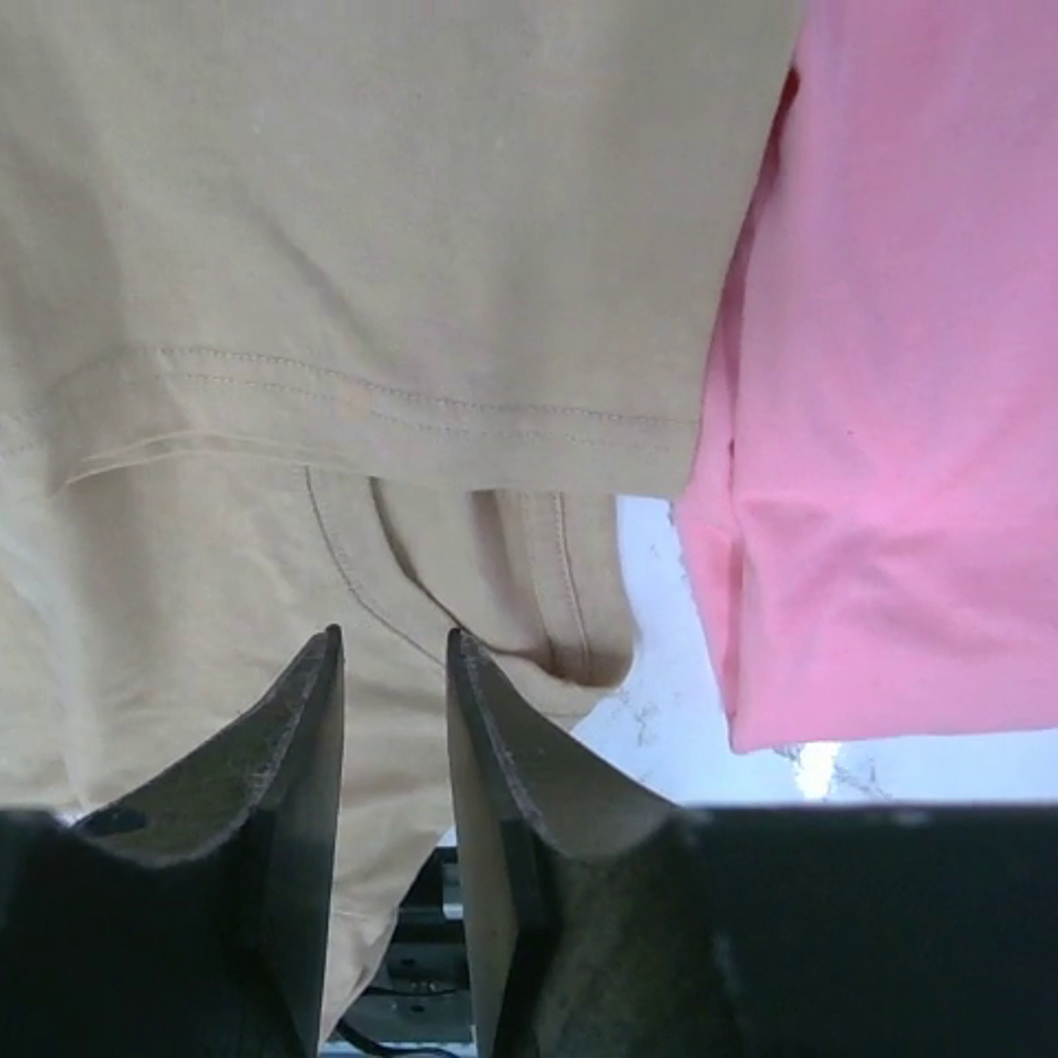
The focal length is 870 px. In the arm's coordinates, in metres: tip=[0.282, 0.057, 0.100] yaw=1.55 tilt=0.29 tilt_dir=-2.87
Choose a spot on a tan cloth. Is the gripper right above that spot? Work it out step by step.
Tan cloth: pixel (228, 287)
Spot straight below the gripper: (420, 443)
Offset right in the image ≈ -0.045 m
Offset up in the image ≈ 0.038 m
Image right, in the arm's axes = (cos(yaw), sin(yaw)) = (cos(1.55), sin(1.55)) = (0.021, 1.000)
Image up, in the arm's axes = (-sin(yaw), cos(yaw)) = (-1.000, 0.021)
Move = offset right × image right + offset up × image up = -0.045 × (0.021, 1.000) + 0.038 × (-1.000, 0.021) = (-0.039, -0.044) m
Goal = tip + move = (0.282, 0.057) + (-0.039, -0.044) = (0.243, 0.013) m
Length of the move = √((-0.039)² + (-0.044)²) = 0.059 m
Lined up (within 0.02 m)? 0.059 ≥ 0.02, so no
